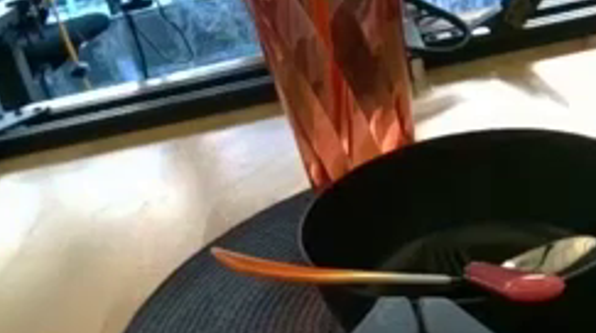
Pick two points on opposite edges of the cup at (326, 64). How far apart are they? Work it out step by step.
Actual span ~ 7.6 cm
Endpoints: (275, 82), (403, 38)
Apparent span = sqrt((403 - 275)**2 + (82 - 38)**2) = 135 px
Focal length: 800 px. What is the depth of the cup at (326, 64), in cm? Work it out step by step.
Distance from the camera = focal length * actual span / apparent span = 800 * 7.6 / 135 = 45.0 cm
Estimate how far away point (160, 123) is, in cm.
75.8
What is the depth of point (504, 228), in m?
0.434
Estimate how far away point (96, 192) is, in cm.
63.1
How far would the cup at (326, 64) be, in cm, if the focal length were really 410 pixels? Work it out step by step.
Distance from the camera = focal length * actual span / apparent span = 410 * 7.6 / 135 = 23.1 cm
